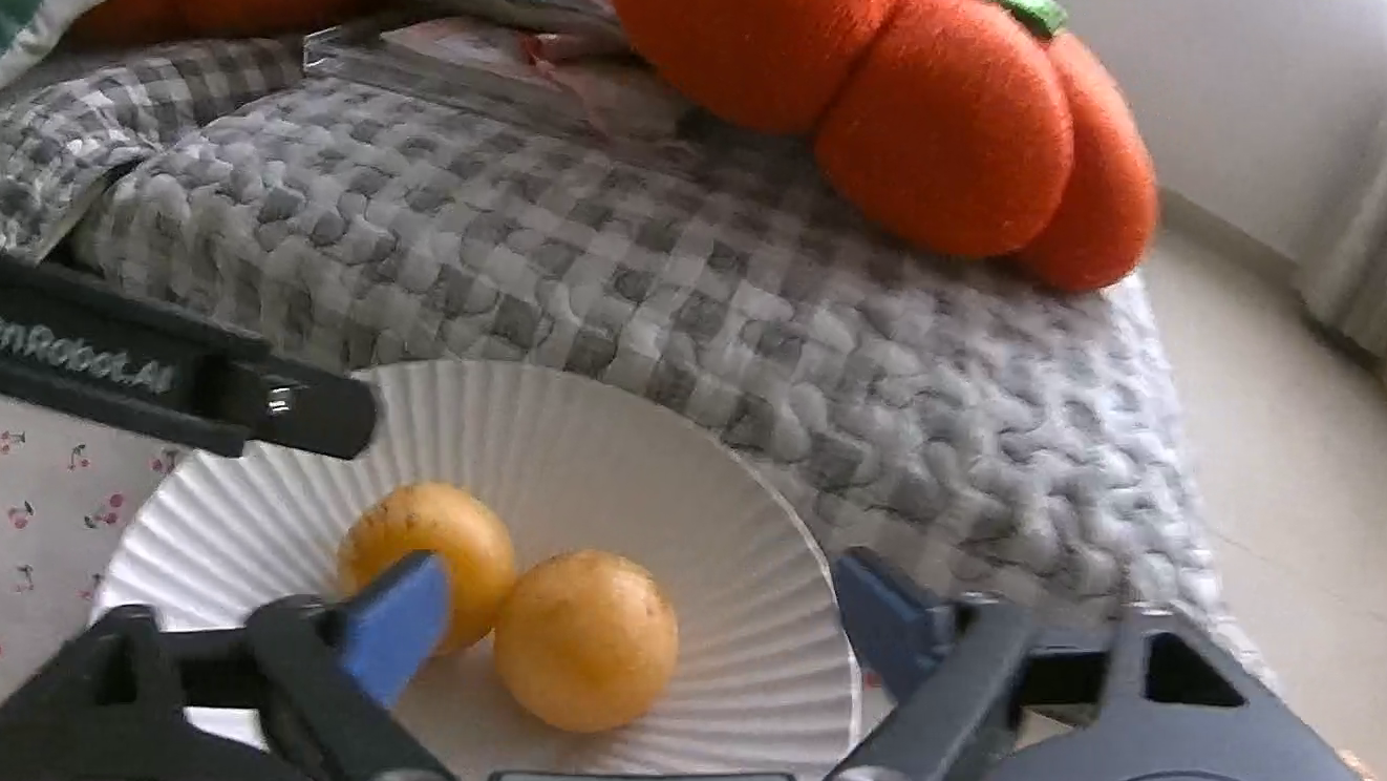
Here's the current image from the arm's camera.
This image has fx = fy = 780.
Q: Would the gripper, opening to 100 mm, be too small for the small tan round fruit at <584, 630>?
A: no
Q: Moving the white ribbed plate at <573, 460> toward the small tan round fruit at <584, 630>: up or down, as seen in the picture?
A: down
